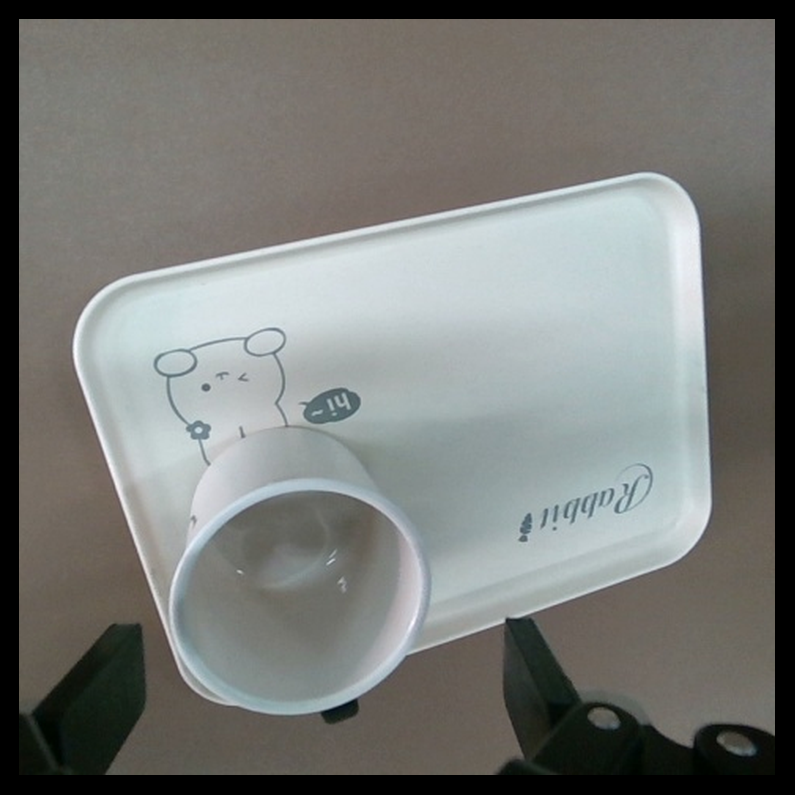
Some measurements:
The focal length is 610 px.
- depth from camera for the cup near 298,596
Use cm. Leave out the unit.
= 29.1
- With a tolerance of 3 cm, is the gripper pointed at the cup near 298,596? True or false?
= False
